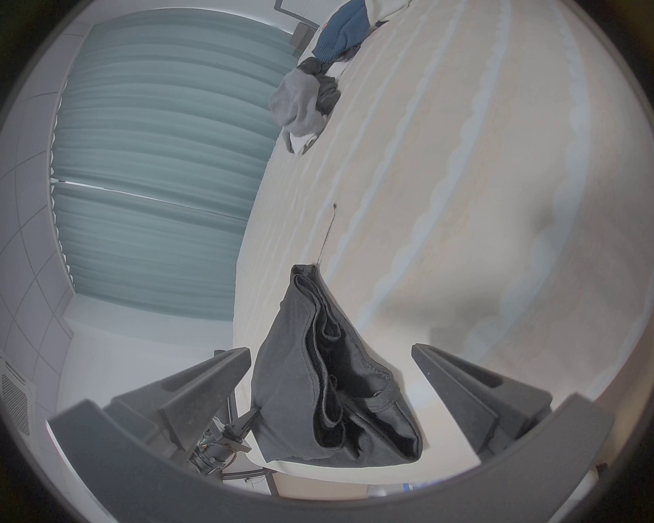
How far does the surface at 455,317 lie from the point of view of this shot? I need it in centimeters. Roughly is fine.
Approx. 9 centimetres.
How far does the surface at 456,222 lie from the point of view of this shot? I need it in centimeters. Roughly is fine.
Approx. 10 centimetres.
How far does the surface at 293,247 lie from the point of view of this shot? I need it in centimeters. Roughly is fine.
Approx. 33 centimetres.
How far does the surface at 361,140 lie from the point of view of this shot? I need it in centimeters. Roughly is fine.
Approx. 20 centimetres.
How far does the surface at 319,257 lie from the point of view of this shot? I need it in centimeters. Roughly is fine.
Approx. 24 centimetres.
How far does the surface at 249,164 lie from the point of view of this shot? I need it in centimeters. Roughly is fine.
Approx. 132 centimetres.
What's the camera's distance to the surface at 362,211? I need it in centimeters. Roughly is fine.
Approx. 18 centimetres.
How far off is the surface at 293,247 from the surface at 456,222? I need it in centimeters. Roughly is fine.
Approx. 27 centimetres.
